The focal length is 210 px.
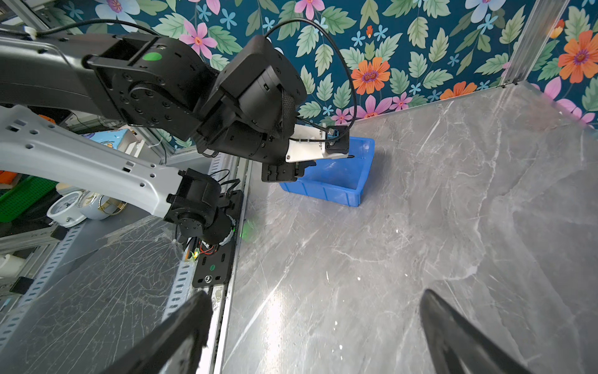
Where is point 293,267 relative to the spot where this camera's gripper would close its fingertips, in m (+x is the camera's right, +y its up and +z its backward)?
(-0.033, -0.097, -0.283)

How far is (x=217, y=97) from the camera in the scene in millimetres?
203

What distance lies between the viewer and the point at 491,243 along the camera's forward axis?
0.332 meters

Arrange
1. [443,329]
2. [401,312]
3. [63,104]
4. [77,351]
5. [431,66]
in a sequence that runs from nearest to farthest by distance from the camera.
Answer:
[443,329] → [63,104] → [401,312] → [77,351] → [431,66]

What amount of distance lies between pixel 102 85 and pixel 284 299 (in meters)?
0.339

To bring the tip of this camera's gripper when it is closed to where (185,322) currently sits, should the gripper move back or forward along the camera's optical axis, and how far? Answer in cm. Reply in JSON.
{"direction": "back", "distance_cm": 1.7}

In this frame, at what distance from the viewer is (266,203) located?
0.476 metres

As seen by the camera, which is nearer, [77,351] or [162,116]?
[162,116]

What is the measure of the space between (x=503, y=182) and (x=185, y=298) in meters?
0.617

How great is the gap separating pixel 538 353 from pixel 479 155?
1.025 feet

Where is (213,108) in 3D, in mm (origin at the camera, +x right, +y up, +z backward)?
(-101, 69, -215)

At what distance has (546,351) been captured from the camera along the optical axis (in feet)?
0.822

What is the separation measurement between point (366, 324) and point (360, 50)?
21.15 inches

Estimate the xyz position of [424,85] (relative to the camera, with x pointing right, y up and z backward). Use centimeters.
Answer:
(31.1, 24.8, -58.6)

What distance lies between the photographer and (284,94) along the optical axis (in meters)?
0.207

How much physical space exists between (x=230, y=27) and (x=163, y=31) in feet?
0.468

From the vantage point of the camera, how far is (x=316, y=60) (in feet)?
1.715

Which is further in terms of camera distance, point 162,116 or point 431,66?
point 431,66

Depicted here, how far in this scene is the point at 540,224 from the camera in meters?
0.332

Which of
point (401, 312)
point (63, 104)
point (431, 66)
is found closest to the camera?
point (63, 104)

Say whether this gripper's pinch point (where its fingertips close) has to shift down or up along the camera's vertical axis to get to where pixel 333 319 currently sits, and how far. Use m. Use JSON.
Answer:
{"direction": "down", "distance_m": 0.147}

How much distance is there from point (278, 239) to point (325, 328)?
0.542ft

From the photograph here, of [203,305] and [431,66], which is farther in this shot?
[431,66]

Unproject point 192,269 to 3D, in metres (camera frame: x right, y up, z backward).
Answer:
(-0.238, -0.165, -0.414)

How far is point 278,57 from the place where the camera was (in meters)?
0.207

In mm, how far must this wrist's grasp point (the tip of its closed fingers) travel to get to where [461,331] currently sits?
56

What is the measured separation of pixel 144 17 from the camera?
0.435 m
